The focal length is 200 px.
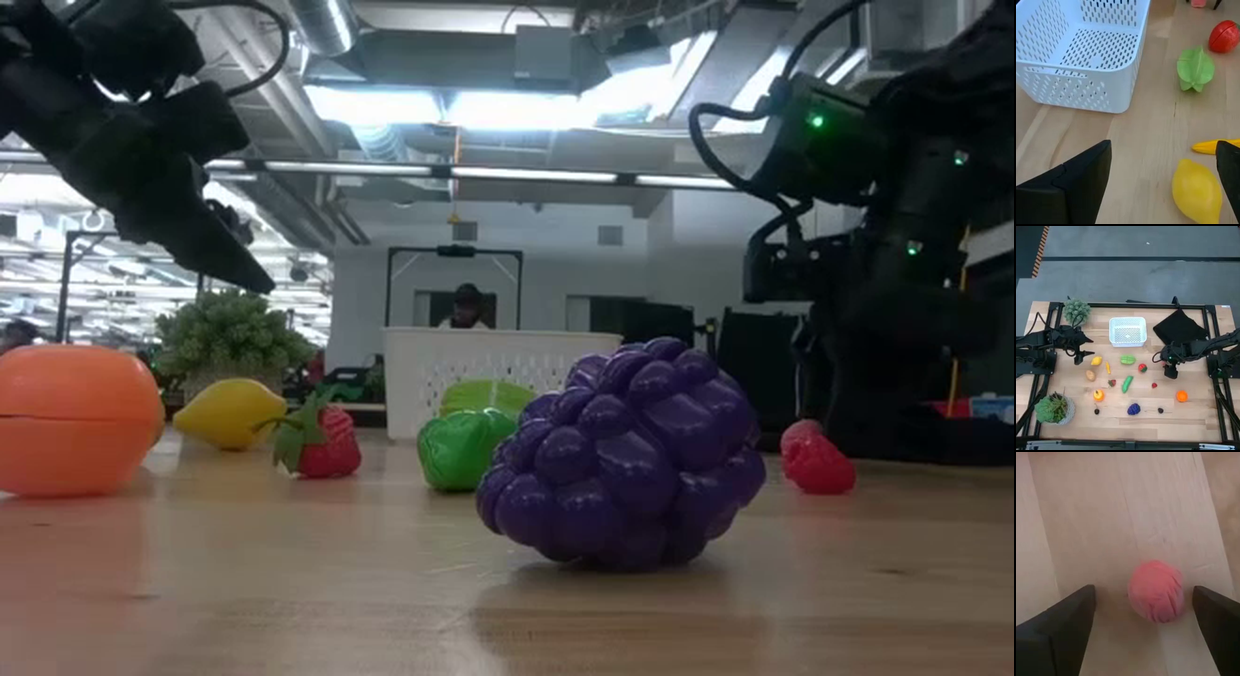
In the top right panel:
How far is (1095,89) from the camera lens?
0.668 ft

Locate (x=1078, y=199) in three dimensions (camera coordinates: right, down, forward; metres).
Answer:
(-0.016, 0.029, 0.068)

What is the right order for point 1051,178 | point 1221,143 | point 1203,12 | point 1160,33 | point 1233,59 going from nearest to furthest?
point 1051,178 → point 1221,143 → point 1233,59 → point 1160,33 → point 1203,12

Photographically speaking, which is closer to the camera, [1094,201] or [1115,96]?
[1094,201]

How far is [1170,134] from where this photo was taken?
0.234 metres

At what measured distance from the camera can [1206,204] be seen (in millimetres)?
160

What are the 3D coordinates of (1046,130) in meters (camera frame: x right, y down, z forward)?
(-0.095, 0.022, 0.243)

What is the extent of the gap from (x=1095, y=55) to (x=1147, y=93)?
0.104 meters

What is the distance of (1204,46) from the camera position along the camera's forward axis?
320mm

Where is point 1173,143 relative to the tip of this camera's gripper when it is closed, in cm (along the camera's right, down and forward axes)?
(3.4, 1.6, 11.9)

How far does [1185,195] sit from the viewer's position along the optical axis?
16.9 centimetres

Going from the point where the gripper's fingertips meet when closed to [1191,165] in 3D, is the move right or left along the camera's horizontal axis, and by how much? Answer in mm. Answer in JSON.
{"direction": "right", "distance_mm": 41}

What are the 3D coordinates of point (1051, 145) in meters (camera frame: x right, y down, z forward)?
(-0.085, 0.038, 0.232)

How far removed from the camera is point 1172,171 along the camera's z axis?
0.685 feet

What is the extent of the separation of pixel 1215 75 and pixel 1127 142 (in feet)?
0.539

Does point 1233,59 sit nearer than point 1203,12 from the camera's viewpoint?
Yes

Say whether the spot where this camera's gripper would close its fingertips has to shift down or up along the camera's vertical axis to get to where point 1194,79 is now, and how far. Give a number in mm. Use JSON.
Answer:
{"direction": "up", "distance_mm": 59}

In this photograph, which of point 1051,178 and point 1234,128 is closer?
point 1051,178

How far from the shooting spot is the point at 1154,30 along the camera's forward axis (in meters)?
0.345

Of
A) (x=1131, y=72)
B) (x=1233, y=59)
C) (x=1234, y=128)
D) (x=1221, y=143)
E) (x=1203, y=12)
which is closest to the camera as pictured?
(x=1221, y=143)

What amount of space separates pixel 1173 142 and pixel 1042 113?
0.533 feet

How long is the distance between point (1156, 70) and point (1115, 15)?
12.2 cm

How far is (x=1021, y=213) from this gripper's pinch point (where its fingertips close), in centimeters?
7.7

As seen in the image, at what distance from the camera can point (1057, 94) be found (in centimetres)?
22.8

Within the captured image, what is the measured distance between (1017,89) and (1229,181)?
281mm

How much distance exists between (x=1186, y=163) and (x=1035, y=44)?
234 millimetres

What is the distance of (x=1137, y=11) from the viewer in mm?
317
